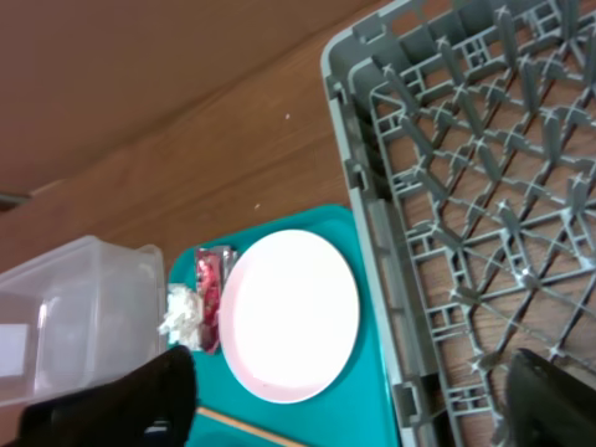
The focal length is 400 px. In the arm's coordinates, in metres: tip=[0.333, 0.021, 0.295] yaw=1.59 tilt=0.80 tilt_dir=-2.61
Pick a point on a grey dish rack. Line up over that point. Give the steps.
Grey dish rack: pixel (574, 193)
Spot straight below the gripper: (501, 338)
Error right in the picture ~ 0.068 m
Error up in the picture ~ 0.115 m
Picture right, in the arm's axes = (cos(yaw), sin(yaw)) = (cos(1.59), sin(1.59)) = (-0.019, 1.000)
Picture up, in the arm's axes = (-sin(yaw), cos(yaw)) = (-1.000, -0.019)
Move = error right * picture right + error up * picture up = 0.068 * (-0.019, 1.000) + 0.115 * (-1.000, -0.019) = (-0.116, 0.066) m
Target = tip + move = (0.333, 0.021) + (-0.116, 0.066) = (0.217, 0.087) m
Length of the move = sqrt((-0.116)**2 + 0.066**2) = 0.133 m
Lined up to begin with (within 0.02 m)? 0.133 >= 0.02, so no
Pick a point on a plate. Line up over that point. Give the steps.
Plate: pixel (291, 309)
Spot straight below the gripper: (501, 338)
Error right in the picture ~ -0.225 m
Error up in the picture ~ 0.027 m
Picture right, in the arm's axes = (cos(yaw), sin(yaw)) = (cos(1.59), sin(1.59)) = (-0.019, 1.000)
Picture up, in the arm's axes = (-sin(yaw), cos(yaw)) = (-1.000, -0.019)
Move = error right * picture right + error up * picture up = -0.225 * (-0.019, 1.000) + 0.027 * (-1.000, -0.019) = (-0.023, -0.226) m
Target = tip + move = (0.333, 0.021) + (-0.023, -0.226) = (0.310, -0.205) m
Length of the move = sqrt((-0.023)**2 + (-0.226)**2) = 0.227 m
Lined up to begin with (within 0.02 m)? 0.227 >= 0.02, so no
